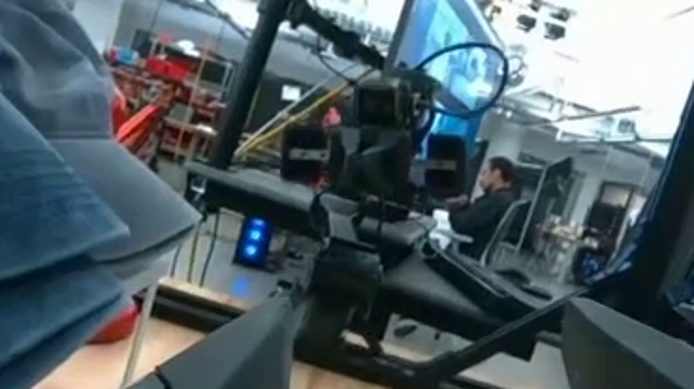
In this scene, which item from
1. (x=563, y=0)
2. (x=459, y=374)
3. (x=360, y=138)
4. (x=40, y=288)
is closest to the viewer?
(x=40, y=288)

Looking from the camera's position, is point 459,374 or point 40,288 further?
point 459,374

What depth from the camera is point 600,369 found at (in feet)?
0.290

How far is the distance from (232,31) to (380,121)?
13.785ft

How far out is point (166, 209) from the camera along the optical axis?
0.395 m

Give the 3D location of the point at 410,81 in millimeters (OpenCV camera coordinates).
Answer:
(63, -109, 592)

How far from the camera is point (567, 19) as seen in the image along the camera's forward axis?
163.28 inches

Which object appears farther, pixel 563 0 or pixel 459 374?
pixel 563 0

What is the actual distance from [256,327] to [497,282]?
41.05 inches

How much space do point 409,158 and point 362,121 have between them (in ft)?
0.195

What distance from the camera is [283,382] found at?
0.315 ft

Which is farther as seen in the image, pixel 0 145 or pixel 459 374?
pixel 459 374

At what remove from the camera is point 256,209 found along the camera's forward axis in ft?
3.537

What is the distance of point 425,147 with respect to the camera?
616 mm

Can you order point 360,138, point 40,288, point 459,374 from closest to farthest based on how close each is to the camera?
point 40,288
point 360,138
point 459,374

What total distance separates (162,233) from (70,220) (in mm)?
163

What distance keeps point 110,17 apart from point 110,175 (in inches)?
185.36

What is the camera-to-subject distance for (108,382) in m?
0.548

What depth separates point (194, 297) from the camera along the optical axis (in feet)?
2.594

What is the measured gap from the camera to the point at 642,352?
7.9 cm

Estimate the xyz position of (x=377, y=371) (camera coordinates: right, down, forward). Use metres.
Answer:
(0.037, 0.215, 0.734)

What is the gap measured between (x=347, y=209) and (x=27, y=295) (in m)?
0.528

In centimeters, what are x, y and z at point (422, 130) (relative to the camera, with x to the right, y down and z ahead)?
(7.6, -6.3, 60.8)
